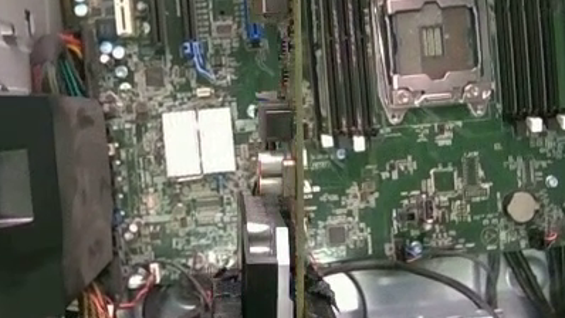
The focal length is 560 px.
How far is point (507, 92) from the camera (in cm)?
36.5
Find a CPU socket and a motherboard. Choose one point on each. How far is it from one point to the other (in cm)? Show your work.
CPU socket: at (432, 27), depth ≈ 36.4 cm
Motherboard: at (437, 132), depth ≈ 36.8 cm
Difference in the image plane ≈ 6.9 cm
Depth difference = 36.8 - 36.4 = 0.4 cm
Total distance = sqrt(difference in the image plane^2 + depth difference^2) = sqrt(6.9^2 + 0.4^2) = 6.9 cm
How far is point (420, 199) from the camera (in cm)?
36.9
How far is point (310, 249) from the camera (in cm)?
36.9
